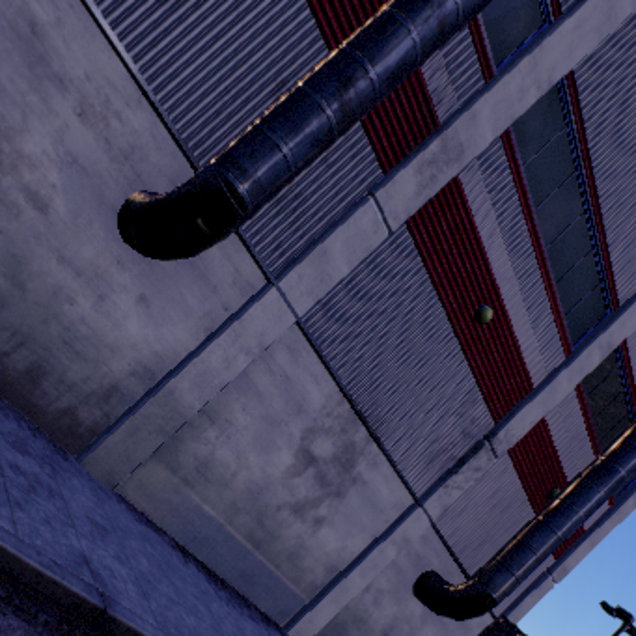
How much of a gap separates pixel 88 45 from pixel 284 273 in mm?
4785

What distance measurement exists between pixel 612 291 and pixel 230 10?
498 inches

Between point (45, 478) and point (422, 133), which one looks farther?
point (422, 133)

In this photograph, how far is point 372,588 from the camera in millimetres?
16205

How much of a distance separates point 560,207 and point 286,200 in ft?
24.7

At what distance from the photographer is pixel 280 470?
1305 cm

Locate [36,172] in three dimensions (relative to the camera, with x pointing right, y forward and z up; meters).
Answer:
(-4.17, 8.74, 2.10)

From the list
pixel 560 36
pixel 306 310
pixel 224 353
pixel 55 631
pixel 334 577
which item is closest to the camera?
pixel 55 631

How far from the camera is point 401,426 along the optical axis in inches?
580

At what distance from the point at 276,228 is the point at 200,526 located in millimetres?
6457

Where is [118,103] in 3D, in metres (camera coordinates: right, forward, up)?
(-3.02, 9.16, 3.12)

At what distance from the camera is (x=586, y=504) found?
17.1 metres

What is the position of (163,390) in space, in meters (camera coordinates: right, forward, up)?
(-2.87, 10.64, -1.37)

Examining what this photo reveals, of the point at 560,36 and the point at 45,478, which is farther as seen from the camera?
the point at 560,36

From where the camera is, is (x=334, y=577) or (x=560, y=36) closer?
(x=560, y=36)

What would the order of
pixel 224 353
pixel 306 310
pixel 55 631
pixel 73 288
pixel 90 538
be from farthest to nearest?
pixel 306 310 > pixel 224 353 > pixel 73 288 > pixel 90 538 > pixel 55 631

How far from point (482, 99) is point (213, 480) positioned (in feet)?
30.0

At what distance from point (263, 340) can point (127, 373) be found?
2.68 m

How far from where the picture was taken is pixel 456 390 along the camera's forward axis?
15.4 m

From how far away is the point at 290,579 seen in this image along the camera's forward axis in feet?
46.9

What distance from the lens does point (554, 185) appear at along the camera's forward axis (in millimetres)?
15105

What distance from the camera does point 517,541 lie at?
55.3 feet

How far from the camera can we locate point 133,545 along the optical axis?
29.4 ft
